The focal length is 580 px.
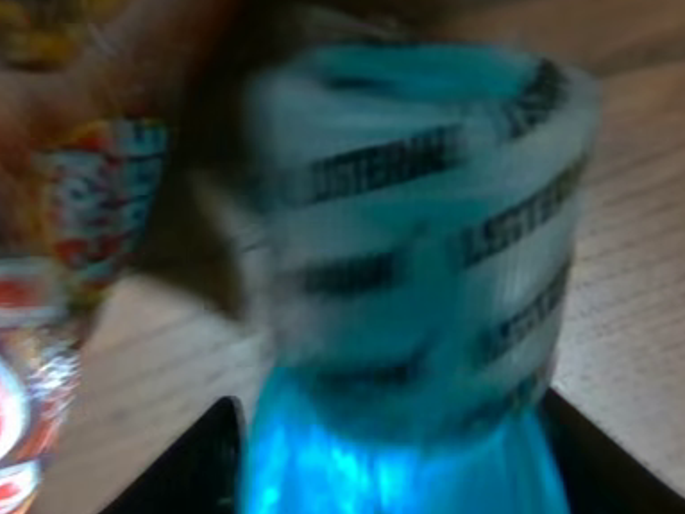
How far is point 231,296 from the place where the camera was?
0.353ft

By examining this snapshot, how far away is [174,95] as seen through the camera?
0.073 m

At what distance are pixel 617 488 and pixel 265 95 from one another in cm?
6.9

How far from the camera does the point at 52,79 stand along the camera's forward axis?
0.214 feet

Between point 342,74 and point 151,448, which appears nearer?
point 342,74

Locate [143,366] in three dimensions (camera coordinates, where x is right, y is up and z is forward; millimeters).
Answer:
(-38, -21, 114)

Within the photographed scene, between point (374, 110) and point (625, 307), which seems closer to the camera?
point (374, 110)

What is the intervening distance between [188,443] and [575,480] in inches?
1.89

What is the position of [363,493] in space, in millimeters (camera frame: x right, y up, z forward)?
(3, -32, 79)

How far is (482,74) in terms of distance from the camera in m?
0.084

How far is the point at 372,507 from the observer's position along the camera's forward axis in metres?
0.079

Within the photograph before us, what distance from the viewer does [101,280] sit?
0.280ft

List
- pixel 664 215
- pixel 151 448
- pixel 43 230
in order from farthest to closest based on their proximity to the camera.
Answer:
pixel 151 448 → pixel 664 215 → pixel 43 230

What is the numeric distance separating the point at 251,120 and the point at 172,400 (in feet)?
0.200

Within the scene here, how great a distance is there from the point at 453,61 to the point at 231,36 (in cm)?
3.3

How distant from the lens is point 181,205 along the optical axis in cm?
9.7

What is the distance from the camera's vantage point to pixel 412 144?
0.249 ft

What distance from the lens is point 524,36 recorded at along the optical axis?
0.087 m

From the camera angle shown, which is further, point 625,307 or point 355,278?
point 625,307

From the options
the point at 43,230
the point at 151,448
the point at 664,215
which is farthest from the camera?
the point at 151,448

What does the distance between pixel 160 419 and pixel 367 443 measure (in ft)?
0.194

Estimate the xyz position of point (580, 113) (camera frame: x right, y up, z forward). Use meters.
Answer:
(0.039, 0.024, 0.092)

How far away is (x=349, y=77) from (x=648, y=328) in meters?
0.084
